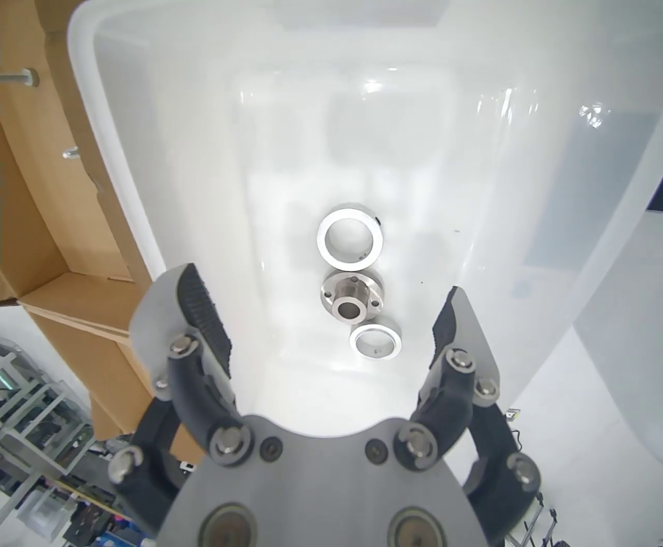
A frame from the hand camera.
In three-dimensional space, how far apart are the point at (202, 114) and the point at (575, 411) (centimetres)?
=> 66.0
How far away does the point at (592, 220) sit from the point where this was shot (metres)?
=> 0.151
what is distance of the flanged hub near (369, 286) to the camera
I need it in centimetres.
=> 20.6
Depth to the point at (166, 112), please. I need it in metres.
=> 0.176
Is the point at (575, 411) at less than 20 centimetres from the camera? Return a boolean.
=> False
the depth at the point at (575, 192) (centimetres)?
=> 14.5
